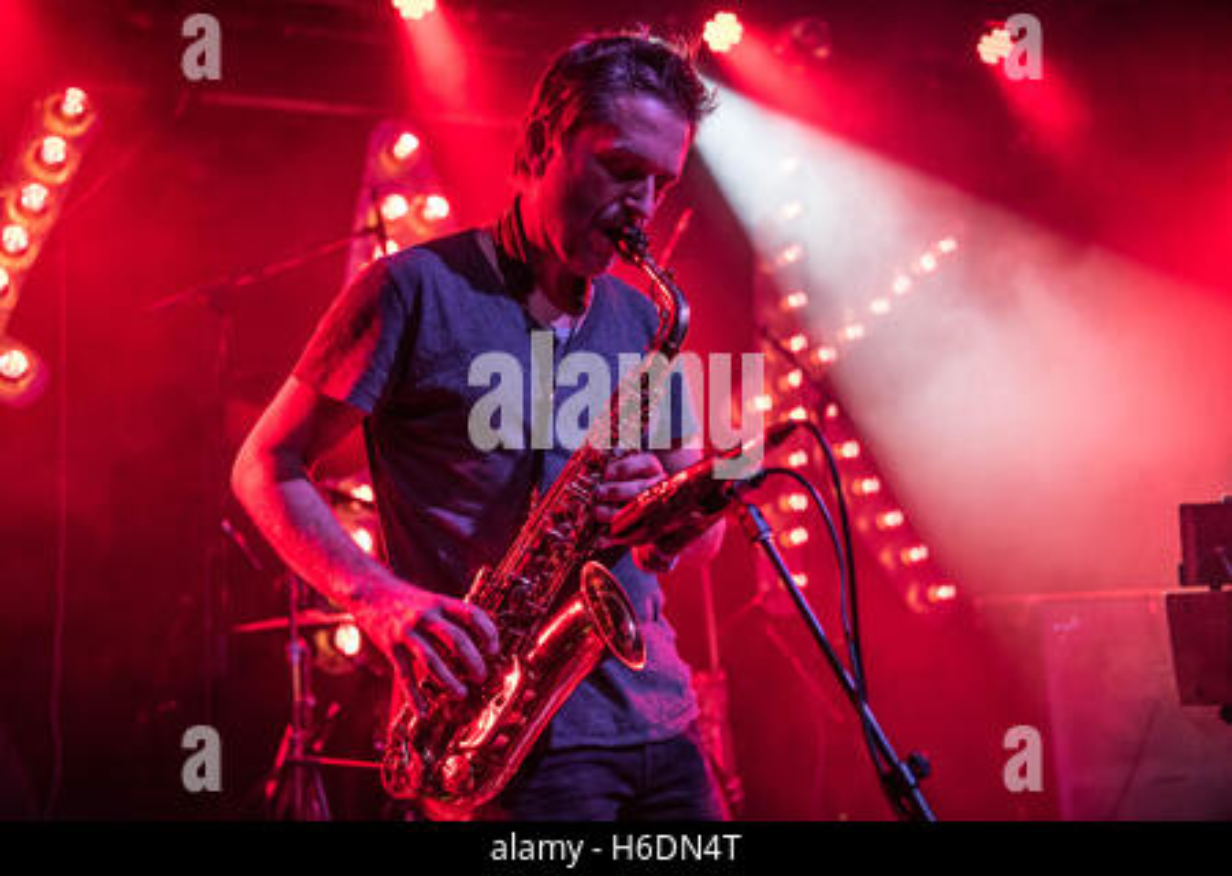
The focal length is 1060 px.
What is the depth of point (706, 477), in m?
1.934
